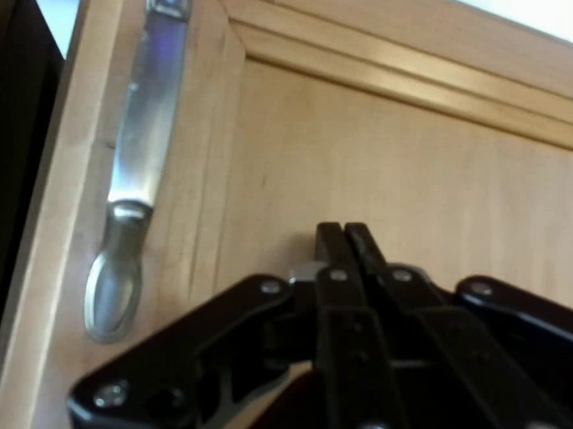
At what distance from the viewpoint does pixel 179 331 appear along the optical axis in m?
0.102

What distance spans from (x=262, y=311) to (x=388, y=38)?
0.481 ft

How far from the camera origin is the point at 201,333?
101mm

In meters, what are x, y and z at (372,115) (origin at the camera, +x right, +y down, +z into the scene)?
(0.039, -0.045, 0.221)

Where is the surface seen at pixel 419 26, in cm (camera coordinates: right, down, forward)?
(5.9, -8.5, 22.0)

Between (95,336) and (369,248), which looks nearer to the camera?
(95,336)

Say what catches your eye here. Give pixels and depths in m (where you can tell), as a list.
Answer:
- metal door handle (151, 105)
- light wood cabinet door (456, 177): 0.230 m

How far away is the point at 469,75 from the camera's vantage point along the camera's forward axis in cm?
22.7

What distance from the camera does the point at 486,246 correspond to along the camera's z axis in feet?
0.743

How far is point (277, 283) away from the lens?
4.86 inches

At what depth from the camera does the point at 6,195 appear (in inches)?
7.83

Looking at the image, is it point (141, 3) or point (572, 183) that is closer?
point (141, 3)

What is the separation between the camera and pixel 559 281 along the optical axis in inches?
9.36

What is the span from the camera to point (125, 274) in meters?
0.133

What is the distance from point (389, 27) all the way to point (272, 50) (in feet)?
0.175

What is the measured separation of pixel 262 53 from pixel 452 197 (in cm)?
10.8

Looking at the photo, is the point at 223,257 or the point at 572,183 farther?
the point at 572,183

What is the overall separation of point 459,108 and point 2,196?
8.27 inches
